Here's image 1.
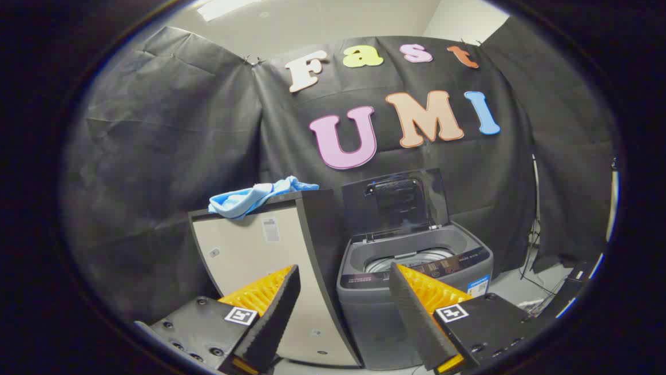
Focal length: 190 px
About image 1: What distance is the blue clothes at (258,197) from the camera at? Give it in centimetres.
31.0 cm
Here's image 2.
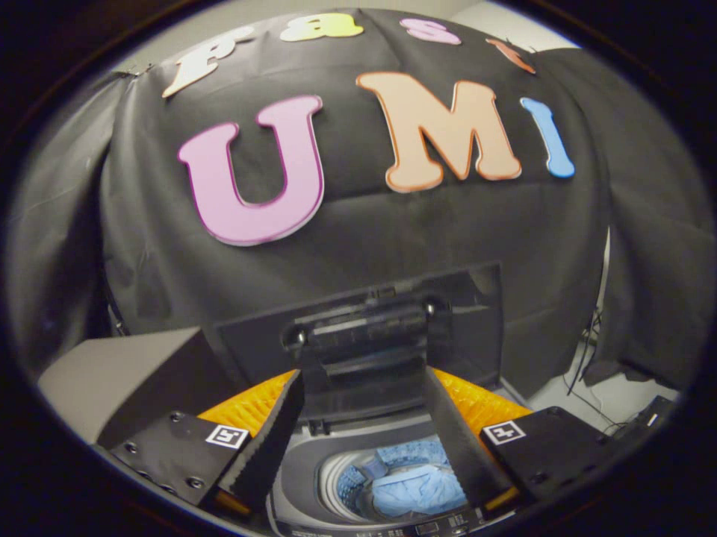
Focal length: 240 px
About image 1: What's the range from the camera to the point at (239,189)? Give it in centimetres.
82.2 cm
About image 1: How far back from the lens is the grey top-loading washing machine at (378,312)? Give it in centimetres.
30.5 cm
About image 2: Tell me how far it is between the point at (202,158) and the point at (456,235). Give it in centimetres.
58.9 cm
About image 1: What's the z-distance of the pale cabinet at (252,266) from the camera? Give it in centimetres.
35.3 cm
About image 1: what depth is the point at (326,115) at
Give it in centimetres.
97.5 cm
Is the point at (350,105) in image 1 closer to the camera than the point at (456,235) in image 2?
no
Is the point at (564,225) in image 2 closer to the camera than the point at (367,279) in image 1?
no
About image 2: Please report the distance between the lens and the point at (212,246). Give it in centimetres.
44.2 cm
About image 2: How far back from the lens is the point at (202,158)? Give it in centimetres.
39.8 cm
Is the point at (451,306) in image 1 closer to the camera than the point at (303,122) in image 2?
yes
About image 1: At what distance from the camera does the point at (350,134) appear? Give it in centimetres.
95.4 cm
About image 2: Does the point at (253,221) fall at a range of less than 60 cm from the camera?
yes
